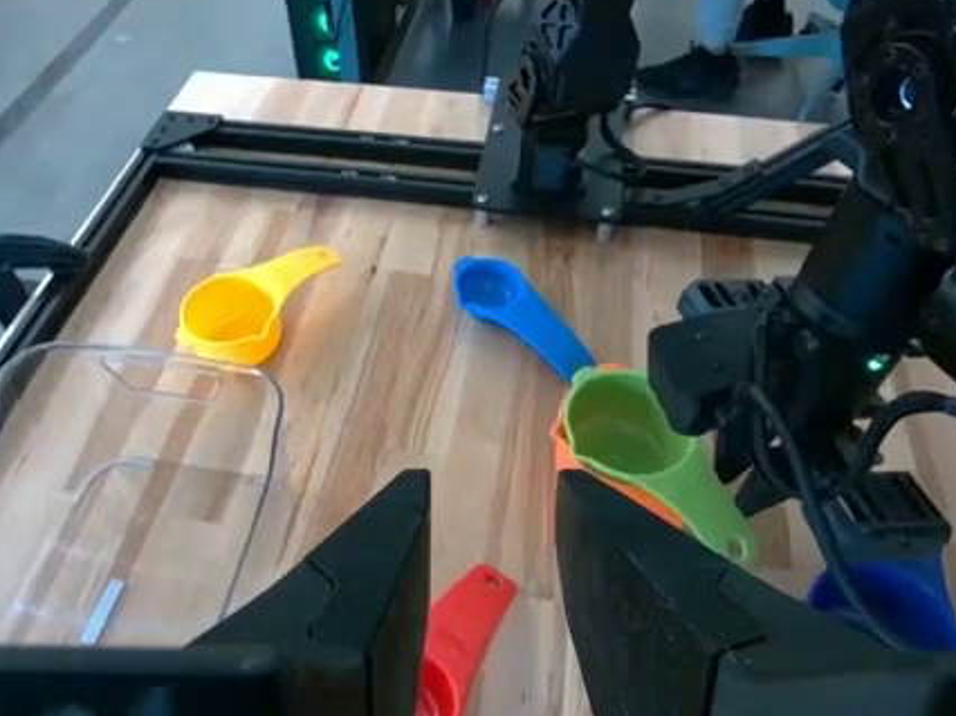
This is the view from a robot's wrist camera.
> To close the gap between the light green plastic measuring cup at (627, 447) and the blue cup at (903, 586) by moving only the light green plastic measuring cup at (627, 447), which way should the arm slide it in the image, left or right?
Right
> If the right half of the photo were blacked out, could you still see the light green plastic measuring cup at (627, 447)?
No
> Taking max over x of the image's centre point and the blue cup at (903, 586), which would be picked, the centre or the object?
The object
